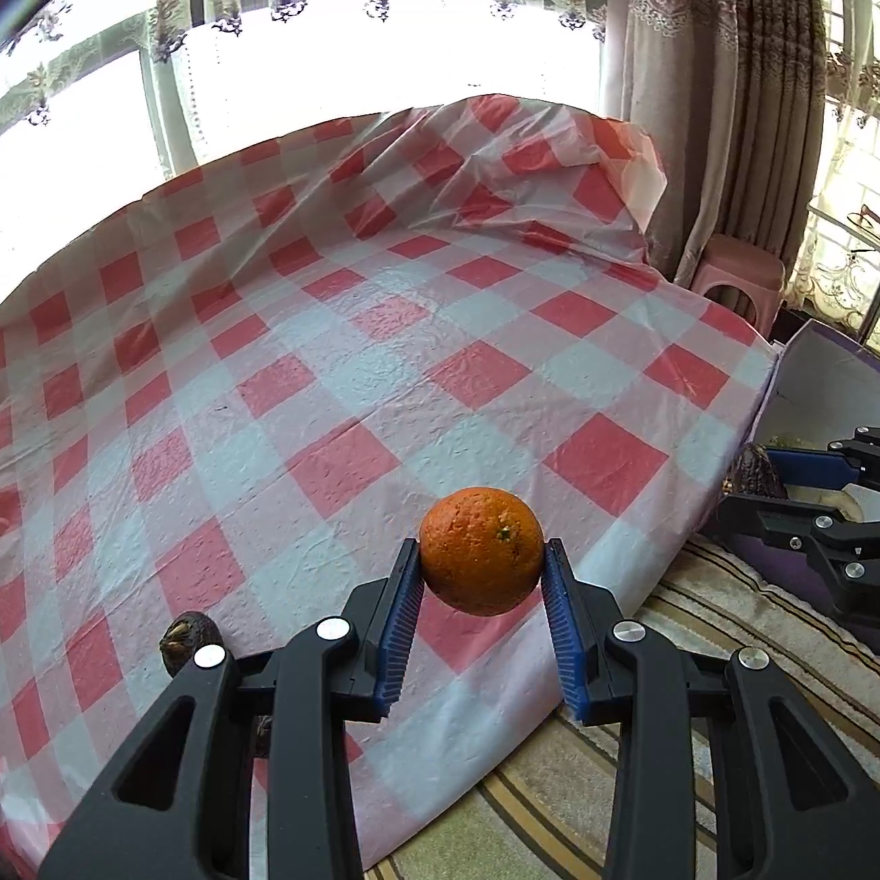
**Which way should the red-checked plastic cloth @ (220, 407) slide to get farther from the centre of the photo, left or right?
Options: right | left**
left

**Would tapping the red-checked plastic cloth @ (220, 407) from the right move it closer to the middle of the image?
Options: no | yes**
no

